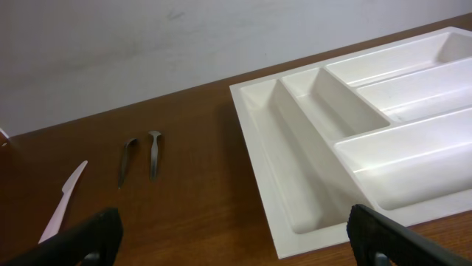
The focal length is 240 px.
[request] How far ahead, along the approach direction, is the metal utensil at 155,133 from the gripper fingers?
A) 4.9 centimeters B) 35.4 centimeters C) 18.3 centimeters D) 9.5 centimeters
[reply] B
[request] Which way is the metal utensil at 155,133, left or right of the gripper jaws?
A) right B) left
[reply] B
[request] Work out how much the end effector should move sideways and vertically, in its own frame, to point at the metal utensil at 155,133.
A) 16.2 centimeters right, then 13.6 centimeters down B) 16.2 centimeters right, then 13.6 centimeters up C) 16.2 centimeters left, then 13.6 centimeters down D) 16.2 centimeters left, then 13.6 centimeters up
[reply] C
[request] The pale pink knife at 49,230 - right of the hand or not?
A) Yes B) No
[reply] B
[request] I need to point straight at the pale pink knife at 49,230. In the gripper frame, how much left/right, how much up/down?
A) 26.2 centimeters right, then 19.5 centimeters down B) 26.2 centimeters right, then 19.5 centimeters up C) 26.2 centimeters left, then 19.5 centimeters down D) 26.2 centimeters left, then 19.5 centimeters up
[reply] C
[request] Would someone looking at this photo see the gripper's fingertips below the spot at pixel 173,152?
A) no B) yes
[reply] B
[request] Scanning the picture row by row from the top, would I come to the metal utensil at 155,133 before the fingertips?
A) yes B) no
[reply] A
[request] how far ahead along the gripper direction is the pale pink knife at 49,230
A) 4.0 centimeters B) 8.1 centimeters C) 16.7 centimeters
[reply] C
